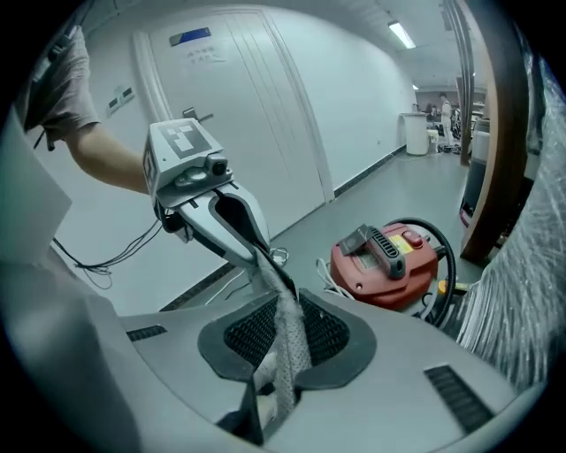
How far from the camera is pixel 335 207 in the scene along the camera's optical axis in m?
1.23

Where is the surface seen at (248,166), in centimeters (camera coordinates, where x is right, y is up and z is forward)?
(-26.4, 40.3, 85.9)

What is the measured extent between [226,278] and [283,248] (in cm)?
50.4

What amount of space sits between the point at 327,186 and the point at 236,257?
1283mm

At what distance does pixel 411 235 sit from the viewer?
10.06 inches

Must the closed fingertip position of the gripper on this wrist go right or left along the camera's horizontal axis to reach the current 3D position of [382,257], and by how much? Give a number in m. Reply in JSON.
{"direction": "right", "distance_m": 0.194}

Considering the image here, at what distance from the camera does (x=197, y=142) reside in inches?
4.92

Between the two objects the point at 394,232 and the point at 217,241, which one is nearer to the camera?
the point at 217,241

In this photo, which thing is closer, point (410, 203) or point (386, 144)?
point (410, 203)

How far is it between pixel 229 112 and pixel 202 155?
87.7 cm

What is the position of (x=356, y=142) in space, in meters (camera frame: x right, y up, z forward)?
(0.797, 0.951, 1.281)

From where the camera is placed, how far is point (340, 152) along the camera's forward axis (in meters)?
1.21

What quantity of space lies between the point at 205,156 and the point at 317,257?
0.81 metres

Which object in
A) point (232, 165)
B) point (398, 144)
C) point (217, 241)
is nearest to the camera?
point (217, 241)

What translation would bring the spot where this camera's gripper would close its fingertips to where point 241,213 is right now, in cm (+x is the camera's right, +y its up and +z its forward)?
(-5.1, 6.8, 5.9)

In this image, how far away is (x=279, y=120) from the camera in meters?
0.83

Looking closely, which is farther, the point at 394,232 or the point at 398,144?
the point at 398,144

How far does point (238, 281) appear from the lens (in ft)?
2.89

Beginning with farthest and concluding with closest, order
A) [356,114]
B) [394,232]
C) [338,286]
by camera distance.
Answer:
[356,114], [394,232], [338,286]

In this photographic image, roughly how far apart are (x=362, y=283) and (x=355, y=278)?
0.02m

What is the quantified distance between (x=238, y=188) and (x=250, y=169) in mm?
802

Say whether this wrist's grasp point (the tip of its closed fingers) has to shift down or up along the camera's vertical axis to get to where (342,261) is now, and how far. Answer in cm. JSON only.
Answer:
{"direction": "down", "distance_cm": 2.6}

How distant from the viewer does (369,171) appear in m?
1.55

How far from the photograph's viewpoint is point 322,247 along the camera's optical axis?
2.914ft

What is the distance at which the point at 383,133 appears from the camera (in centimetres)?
150.1

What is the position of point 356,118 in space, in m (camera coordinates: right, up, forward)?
(0.787, 1.210, 1.165)

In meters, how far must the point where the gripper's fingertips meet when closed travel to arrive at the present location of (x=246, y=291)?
0.83
